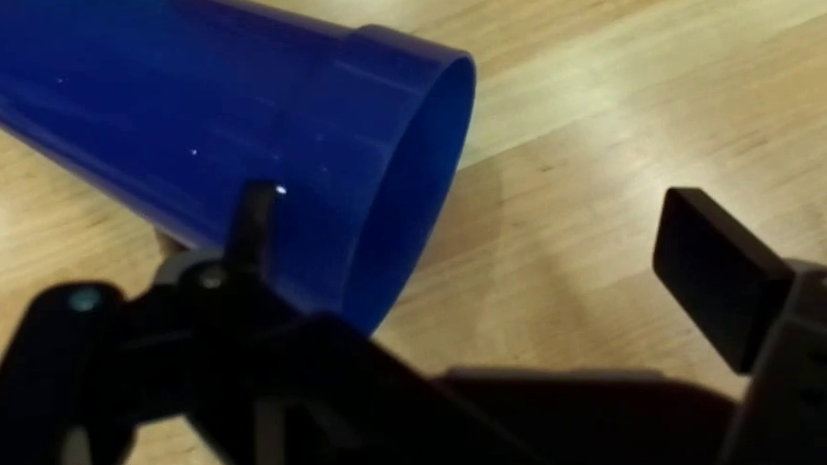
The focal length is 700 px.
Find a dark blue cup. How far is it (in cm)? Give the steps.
Position in the image: (189, 91)
Endpoints: (158, 226), (238, 1)
Size in the image = sqrt((238 - 158)^2 + (226 - 1)^2) = 239 px
Physical size ≈ 6.6 cm
Distance from the camera = focal length * physical size / size in the image = 700 * 6.6 / 239 = 19.3 cm
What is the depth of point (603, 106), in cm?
23.8
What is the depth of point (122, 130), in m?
0.184
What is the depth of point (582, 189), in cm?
23.3
